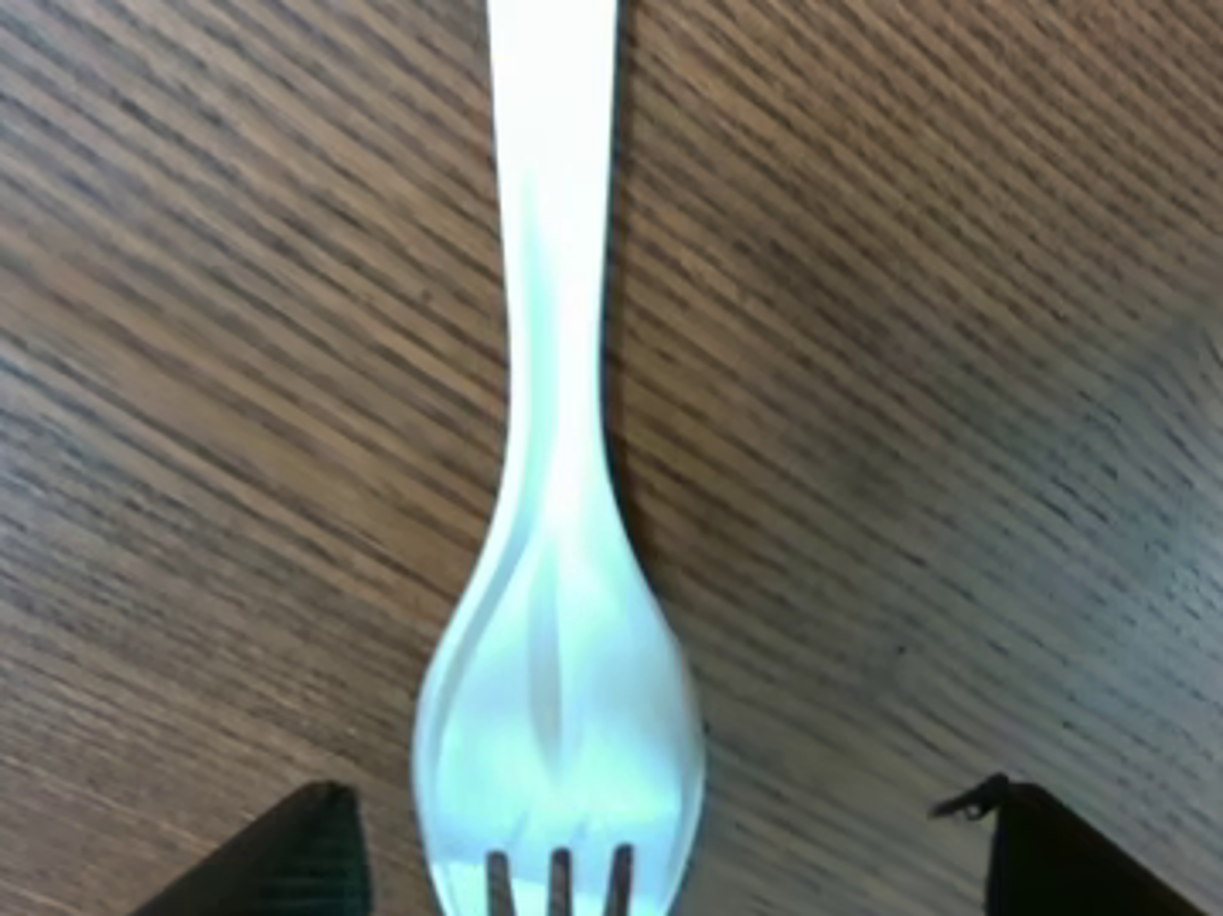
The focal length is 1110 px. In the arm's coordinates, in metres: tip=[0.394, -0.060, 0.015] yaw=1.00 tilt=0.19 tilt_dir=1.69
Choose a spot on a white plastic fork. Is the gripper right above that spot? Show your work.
White plastic fork: at (556, 703)
Where the gripper would land: (644, 701)
Offset right in the picture ≈ -0.009 m
Offset up in the picture ≈ 0.001 m
Picture right, in the arm's axes = (cos(yaw), sin(yaw)) = (cos(1.00), sin(1.00)) = (0.540, 0.841)
Picture up, in the arm's axes = (-sin(yaw), cos(yaw)) = (-0.841, 0.540)
Move = offset right * picture right + offset up * picture up = -0.009 * (0.540, 0.841) + 0.001 * (-0.841, 0.540) = (-0.006, -0.007) m
Goal = tip + move = (0.394, -0.060) + (-0.006, -0.007) = (0.388, -0.067) m
Distance to move = sqrt((-0.006)^2 + (-0.007)^2) = 0.009 m
Lined up (within 0.02 m)? 0.009 < 0.02, so yes
